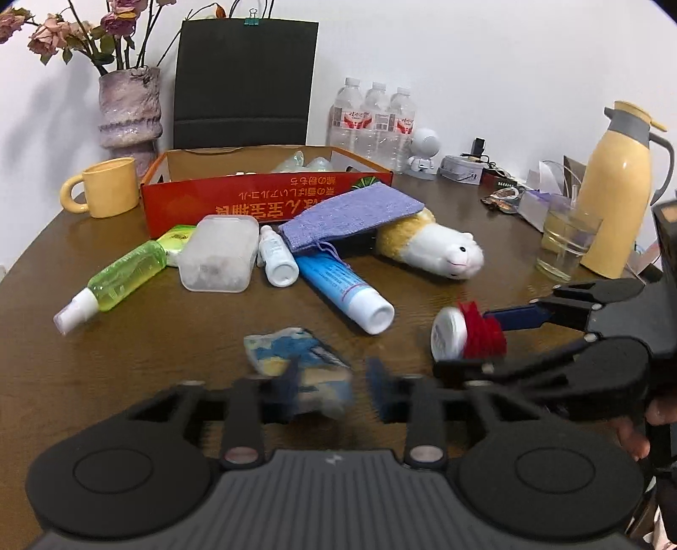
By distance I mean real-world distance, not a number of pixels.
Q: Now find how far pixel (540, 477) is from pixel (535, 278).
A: 39.0 cm
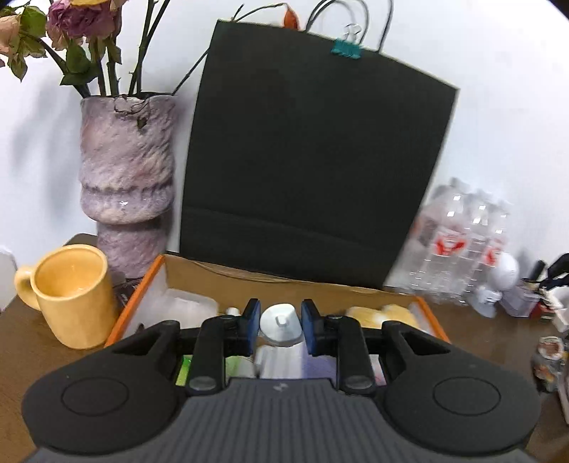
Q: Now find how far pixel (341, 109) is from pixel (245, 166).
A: 10.6 cm
